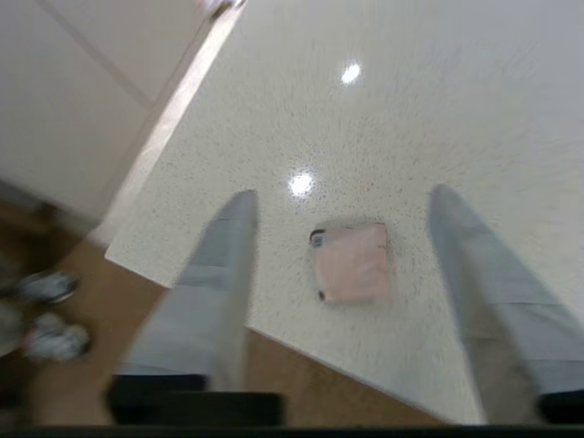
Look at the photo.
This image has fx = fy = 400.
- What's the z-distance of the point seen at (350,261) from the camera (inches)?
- 16 inches
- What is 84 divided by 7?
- 84 divided by 7 is 12.
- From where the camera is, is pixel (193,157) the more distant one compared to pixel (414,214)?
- yes
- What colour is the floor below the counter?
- Brown
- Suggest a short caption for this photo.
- Gripper poised above a speckled countertop
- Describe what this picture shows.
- A two-fingered gripper is held over a pale speckled countertop, with a small squarish object lying between its fingers. Two bright reflections shine on the glossy surface. Beyond the counter's edge there is a brown floor, with what look like shoes at the lower left.
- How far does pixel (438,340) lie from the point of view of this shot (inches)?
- 14 inches
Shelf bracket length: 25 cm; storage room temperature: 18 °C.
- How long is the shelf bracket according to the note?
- The shelf bracket is 25 cm long.
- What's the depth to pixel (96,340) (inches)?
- 62 inches
